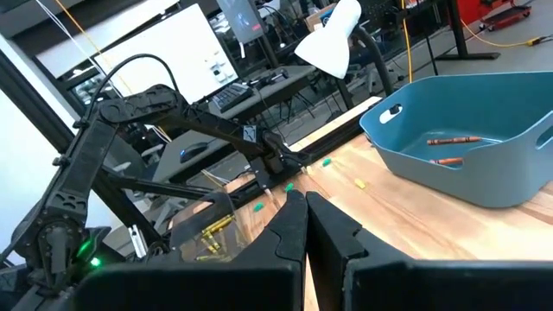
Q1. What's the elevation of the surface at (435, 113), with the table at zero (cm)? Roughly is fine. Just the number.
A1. 5

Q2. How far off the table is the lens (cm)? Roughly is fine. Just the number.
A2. 34

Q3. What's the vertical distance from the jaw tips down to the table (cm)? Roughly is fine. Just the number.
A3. 28

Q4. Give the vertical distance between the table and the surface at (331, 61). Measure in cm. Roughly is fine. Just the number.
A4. 22

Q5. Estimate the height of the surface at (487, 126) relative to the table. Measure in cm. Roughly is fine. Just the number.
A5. 3

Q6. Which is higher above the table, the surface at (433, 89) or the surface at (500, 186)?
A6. surface at (433, 89)

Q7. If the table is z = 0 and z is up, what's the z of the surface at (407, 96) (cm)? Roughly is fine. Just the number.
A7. 10

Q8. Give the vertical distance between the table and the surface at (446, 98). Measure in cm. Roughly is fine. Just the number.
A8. 8

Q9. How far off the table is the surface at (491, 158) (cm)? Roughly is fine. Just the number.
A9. 10

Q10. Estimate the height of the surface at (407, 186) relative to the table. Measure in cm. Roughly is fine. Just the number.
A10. 0

